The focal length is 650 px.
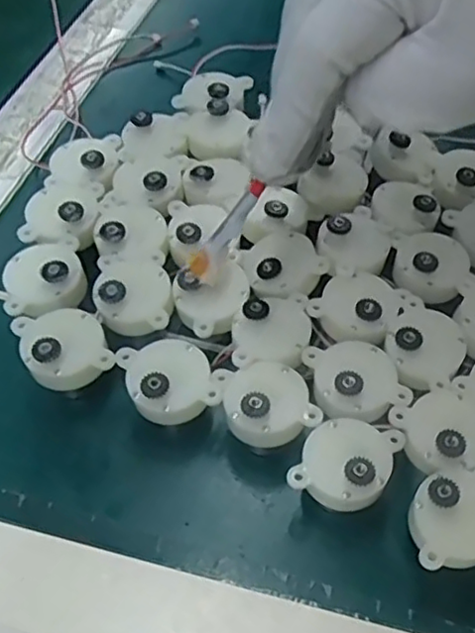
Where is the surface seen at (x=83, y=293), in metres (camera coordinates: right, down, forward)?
(-0.064, -0.009, 0.281)

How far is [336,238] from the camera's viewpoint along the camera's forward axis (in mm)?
286

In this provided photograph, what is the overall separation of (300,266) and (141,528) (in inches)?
4.93

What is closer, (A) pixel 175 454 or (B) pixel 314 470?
(B) pixel 314 470

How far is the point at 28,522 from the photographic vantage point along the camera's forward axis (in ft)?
0.80

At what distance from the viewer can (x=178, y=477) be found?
9.90 inches

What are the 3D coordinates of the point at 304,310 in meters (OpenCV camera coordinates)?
(0.029, -0.002, 0.270)

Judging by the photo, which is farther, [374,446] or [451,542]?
[374,446]

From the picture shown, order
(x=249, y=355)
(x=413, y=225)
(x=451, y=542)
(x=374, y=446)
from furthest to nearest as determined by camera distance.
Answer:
(x=413, y=225), (x=249, y=355), (x=374, y=446), (x=451, y=542)

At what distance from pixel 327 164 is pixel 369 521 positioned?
0.16 metres

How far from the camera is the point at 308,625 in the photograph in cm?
21.5

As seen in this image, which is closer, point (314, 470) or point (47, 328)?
point (314, 470)

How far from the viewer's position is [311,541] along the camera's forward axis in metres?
0.23

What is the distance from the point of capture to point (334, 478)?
22.1cm

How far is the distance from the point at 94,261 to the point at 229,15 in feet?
0.83

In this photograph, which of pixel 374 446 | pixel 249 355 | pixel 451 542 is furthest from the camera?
pixel 249 355

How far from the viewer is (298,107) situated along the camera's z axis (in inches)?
8.65

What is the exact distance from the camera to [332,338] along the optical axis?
0.27 metres

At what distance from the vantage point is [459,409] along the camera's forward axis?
239mm

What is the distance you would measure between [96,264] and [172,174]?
6.3 centimetres

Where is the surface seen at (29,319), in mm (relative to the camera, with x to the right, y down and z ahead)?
(-83, 2, 270)

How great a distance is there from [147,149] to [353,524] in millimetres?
206

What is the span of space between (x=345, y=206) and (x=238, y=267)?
2.49 inches
